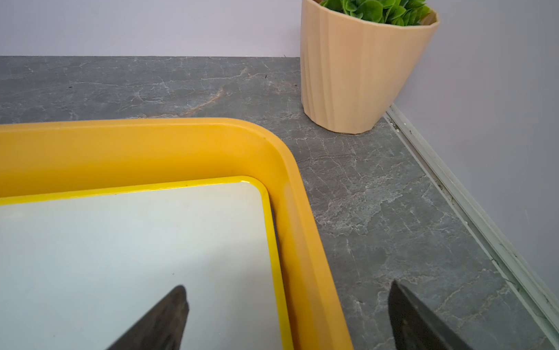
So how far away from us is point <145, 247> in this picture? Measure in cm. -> I'd estimate 14.7 cm.
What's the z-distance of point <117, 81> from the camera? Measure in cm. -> Approximately 33.5 cm.
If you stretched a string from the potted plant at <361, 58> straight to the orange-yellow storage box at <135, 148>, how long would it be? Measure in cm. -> Somewhere around 20.1 cm.
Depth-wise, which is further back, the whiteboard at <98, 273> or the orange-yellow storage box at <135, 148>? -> Probably the orange-yellow storage box.
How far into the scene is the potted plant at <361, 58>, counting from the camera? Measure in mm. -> I'd estimate 207 mm.
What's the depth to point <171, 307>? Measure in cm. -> 8.8 cm from the camera.
